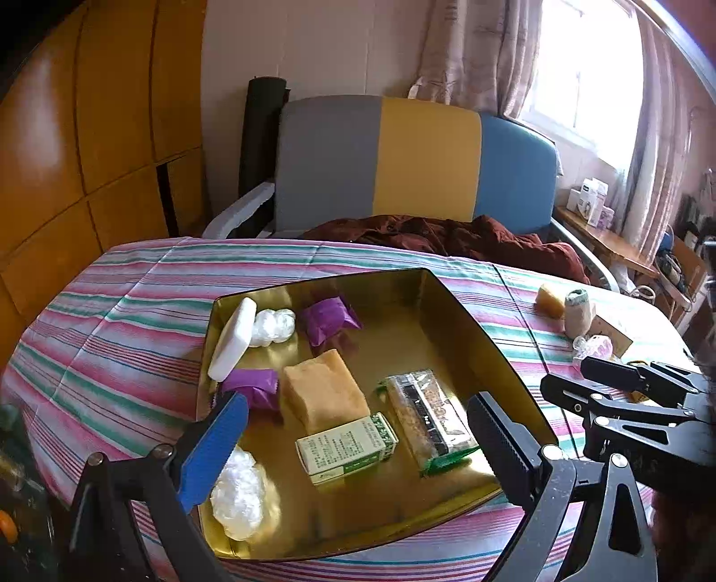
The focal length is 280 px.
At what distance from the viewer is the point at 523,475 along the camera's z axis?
61 mm

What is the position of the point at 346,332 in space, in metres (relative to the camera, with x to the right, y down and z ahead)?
(-0.012, 0.023, 0.332)

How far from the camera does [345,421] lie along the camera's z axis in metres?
0.212

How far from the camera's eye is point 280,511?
0.173m

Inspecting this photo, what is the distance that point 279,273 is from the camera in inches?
16.88

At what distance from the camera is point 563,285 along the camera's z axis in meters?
0.479

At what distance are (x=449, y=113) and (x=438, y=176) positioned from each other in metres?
0.264

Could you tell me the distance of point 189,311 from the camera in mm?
351

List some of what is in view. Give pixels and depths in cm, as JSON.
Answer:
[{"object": "tan sponge", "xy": [323, 396], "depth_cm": 22.3}, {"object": "white soap bar", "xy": [233, 338], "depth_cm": 22.5}, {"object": "snack bar", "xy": [430, 414], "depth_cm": 22.1}, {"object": "dark red cloth", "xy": [448, 235], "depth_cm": 82.5}, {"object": "gold tray", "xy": [452, 309], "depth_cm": 31.0}, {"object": "green-white box", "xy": [347, 448], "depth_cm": 18.5}]

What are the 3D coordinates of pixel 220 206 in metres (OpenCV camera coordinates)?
(-0.734, -0.576, 1.274)

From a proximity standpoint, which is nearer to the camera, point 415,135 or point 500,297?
point 500,297

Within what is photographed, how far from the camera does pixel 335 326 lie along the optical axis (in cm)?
31.0

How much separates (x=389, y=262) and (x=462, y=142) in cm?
70.6

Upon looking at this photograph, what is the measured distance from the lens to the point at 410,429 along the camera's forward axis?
8.43 inches

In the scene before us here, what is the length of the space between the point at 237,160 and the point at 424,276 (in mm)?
1248

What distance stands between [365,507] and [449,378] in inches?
6.45

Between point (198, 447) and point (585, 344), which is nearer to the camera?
point (198, 447)

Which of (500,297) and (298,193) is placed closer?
(500,297)
